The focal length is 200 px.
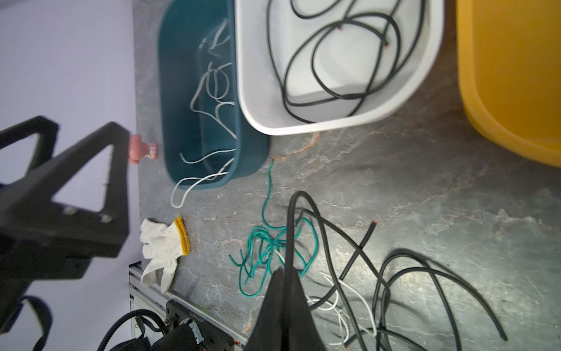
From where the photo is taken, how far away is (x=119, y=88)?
1.756 feet

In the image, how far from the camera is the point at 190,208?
1.229 ft

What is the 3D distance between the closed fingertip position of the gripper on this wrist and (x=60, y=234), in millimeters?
129

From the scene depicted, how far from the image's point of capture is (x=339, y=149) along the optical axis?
0.691 ft

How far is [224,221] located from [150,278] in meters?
0.294

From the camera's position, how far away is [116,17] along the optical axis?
53.3cm

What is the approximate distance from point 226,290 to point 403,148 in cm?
17.6

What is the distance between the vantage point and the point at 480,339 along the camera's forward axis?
15.2 cm

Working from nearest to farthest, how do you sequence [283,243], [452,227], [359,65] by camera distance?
[452,227] < [359,65] < [283,243]

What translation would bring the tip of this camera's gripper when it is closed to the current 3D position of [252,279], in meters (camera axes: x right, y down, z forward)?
(-0.045, 0.101, 0.192)

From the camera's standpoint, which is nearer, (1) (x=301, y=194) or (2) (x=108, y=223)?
(2) (x=108, y=223)

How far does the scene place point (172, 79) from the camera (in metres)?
0.309

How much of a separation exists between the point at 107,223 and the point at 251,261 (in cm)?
19.0

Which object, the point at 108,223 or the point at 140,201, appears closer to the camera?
the point at 108,223

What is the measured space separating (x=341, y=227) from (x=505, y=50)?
181mm

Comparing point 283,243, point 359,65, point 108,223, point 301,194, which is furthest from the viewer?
point 283,243

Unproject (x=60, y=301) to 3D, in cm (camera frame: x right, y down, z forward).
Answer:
(-49.2, 27.3, 43.2)

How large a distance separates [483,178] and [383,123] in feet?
0.273

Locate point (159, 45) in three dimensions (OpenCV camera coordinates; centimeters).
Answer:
(-18.8, -17.5, 29.7)

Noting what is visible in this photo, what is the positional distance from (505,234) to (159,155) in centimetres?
54.0

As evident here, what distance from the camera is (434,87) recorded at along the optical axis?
0.164 meters

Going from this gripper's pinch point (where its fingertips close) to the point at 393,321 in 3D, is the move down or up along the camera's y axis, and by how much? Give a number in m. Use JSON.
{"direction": "down", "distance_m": 0.085}

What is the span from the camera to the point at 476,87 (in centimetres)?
10.2

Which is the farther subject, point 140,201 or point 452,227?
point 140,201

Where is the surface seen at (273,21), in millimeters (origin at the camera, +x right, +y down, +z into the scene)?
(-12, -163, 233)

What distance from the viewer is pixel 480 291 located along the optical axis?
151 mm

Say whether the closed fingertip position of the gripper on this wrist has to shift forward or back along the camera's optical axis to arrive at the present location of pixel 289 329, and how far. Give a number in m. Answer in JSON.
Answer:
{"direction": "back", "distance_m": 0.036}
